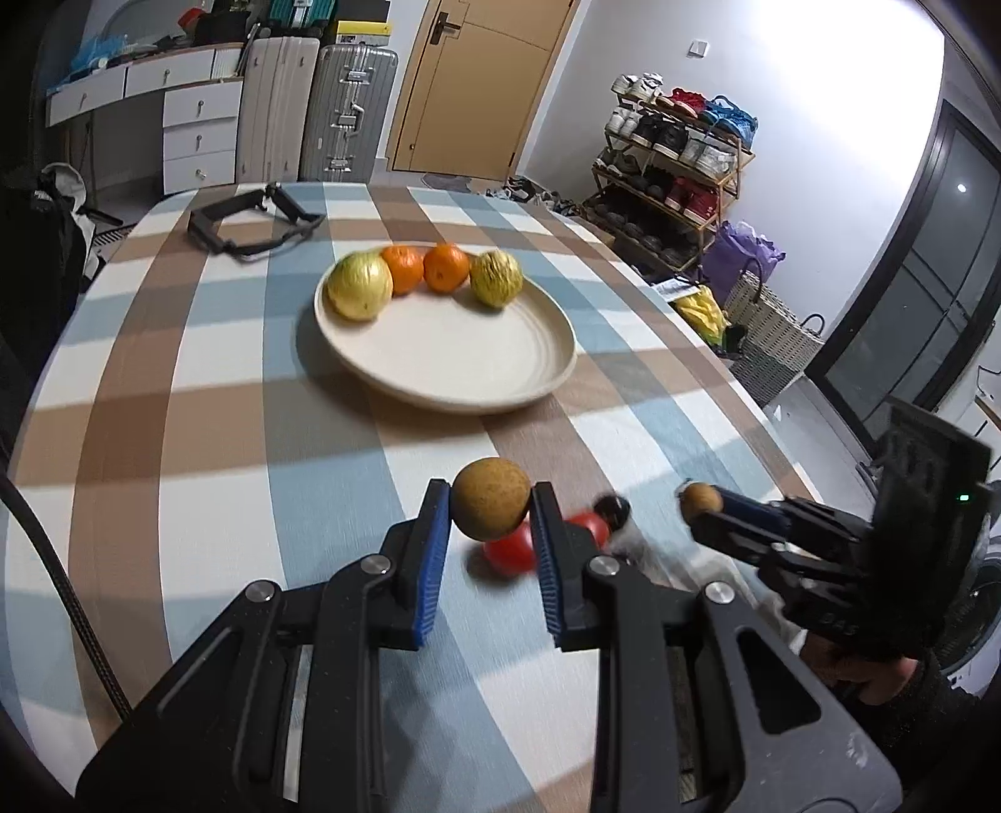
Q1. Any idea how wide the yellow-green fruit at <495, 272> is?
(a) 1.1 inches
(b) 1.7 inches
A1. (b)

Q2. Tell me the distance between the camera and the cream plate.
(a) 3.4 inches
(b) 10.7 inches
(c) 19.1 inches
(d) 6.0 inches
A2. (b)

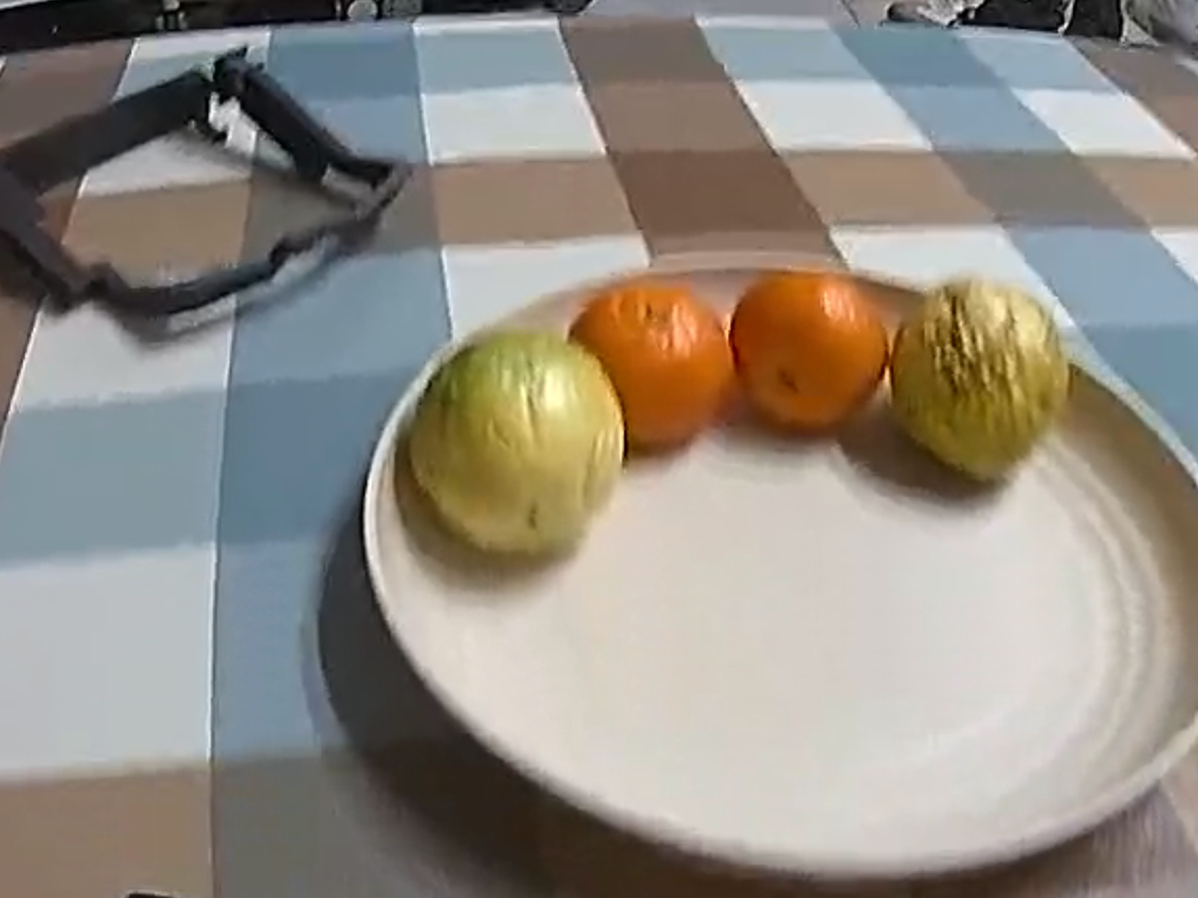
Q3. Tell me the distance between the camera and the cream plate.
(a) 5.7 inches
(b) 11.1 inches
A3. (b)

